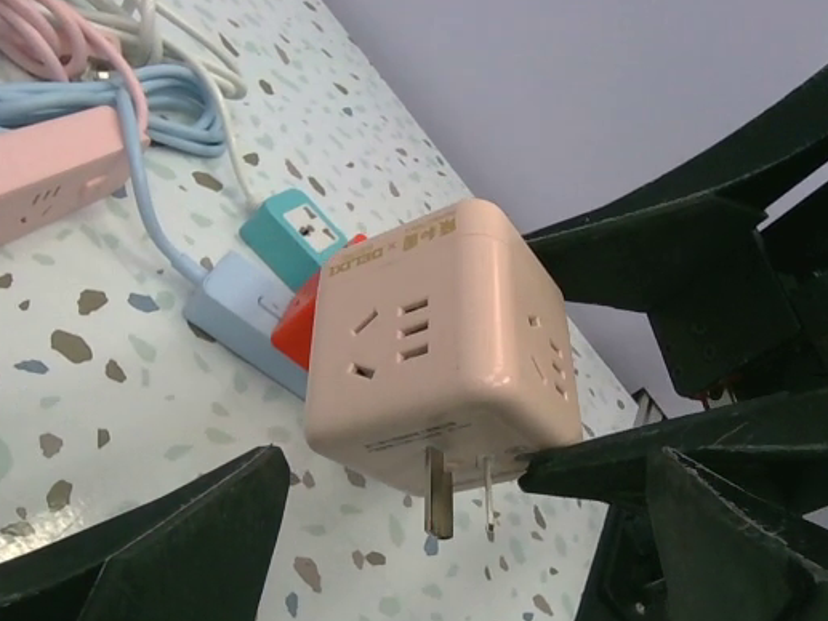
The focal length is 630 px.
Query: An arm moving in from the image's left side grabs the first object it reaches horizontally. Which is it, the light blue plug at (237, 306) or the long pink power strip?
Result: the long pink power strip
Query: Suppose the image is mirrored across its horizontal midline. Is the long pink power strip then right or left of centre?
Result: left
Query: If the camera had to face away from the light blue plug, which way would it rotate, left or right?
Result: right
